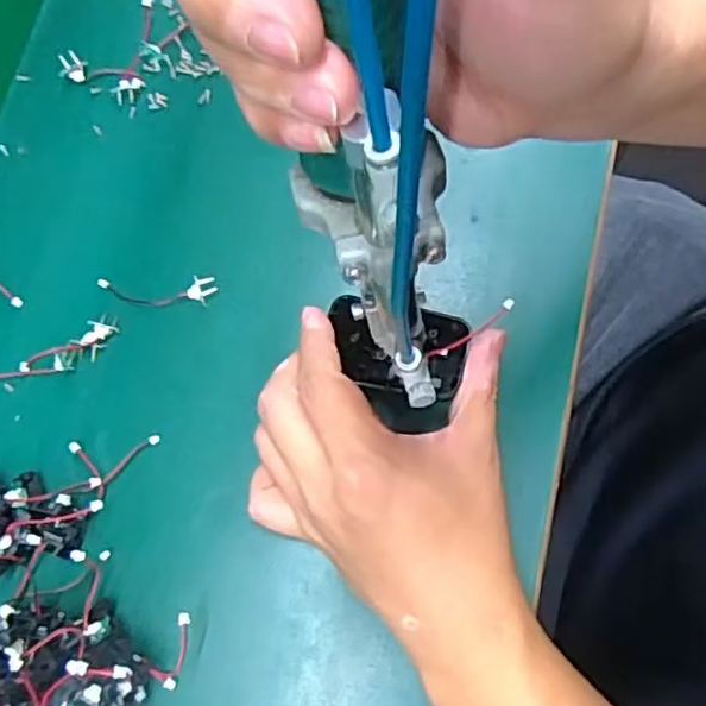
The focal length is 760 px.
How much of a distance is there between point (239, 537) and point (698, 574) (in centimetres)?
21.2

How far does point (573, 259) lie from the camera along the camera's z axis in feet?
1.343

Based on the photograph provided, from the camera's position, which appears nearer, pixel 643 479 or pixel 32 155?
pixel 643 479

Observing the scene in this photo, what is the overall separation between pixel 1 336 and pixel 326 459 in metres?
0.202

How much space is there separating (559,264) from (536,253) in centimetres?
1.3

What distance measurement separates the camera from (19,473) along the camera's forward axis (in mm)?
379

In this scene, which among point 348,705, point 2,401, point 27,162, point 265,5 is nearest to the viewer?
point 265,5

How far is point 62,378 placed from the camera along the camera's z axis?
398 mm

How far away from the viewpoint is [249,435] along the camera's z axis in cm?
39.7

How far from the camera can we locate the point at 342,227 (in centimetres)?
21.9

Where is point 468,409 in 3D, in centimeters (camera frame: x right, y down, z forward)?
(5.2, 2.6, 34.4)

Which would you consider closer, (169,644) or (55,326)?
(169,644)

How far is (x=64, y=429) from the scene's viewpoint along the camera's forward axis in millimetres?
389

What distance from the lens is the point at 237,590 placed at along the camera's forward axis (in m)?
0.373

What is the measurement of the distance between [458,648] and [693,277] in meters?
0.342

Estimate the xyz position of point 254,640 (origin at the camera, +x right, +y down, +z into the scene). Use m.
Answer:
(-0.048, 0.140, 0.364)

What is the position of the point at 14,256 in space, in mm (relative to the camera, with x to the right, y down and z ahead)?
(-184, -52, 418)

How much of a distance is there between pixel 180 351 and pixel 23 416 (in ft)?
0.282

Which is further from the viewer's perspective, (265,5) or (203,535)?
(203,535)

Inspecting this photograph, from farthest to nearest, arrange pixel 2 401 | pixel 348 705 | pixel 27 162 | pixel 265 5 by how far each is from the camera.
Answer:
pixel 27 162 → pixel 2 401 → pixel 348 705 → pixel 265 5

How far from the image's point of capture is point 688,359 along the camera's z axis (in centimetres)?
38.7

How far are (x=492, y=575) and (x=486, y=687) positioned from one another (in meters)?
0.046

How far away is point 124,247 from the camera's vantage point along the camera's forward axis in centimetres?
41.9
